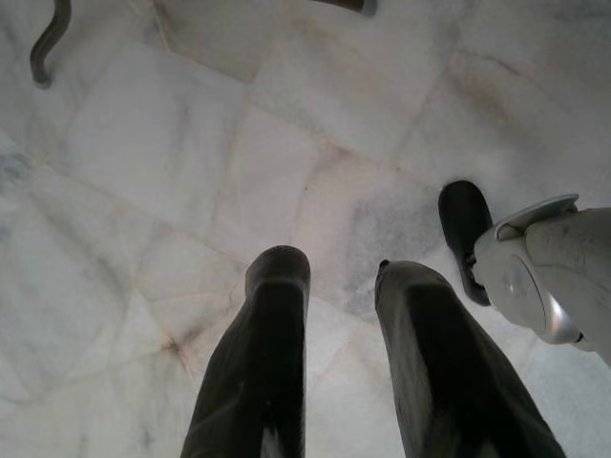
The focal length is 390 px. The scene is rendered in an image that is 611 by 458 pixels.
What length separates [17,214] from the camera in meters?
0.835

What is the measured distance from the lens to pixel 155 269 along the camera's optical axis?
29.84 inches

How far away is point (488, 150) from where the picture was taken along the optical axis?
0.610 meters

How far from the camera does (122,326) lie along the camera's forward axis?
2.605 ft

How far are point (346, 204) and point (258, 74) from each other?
0.888ft

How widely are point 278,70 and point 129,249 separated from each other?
1.467 ft

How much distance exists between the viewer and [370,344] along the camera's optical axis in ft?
2.218

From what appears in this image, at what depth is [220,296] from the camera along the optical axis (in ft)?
2.398

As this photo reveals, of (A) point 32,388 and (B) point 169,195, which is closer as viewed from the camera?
(B) point 169,195

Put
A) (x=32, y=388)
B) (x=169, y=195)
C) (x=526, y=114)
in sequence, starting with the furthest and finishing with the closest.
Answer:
(x=32, y=388), (x=169, y=195), (x=526, y=114)

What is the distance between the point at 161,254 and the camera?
75.1 centimetres

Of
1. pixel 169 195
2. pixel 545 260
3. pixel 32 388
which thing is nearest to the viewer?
pixel 545 260

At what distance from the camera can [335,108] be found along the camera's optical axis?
2.132 ft

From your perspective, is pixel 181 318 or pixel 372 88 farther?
pixel 181 318

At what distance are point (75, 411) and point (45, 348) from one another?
0.155 m

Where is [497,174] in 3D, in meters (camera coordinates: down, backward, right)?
(-0.084, -0.610, 0.297)

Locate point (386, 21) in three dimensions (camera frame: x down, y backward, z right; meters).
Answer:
(-0.330, -0.620, 0.124)

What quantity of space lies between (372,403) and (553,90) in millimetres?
587

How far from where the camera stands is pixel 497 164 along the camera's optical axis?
609 mm

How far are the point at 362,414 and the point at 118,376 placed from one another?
19.98 inches

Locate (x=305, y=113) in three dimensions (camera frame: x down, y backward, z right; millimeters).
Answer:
(-195, -661, -5)

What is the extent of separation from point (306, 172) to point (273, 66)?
7.46 inches

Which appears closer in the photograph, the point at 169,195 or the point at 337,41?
the point at 337,41
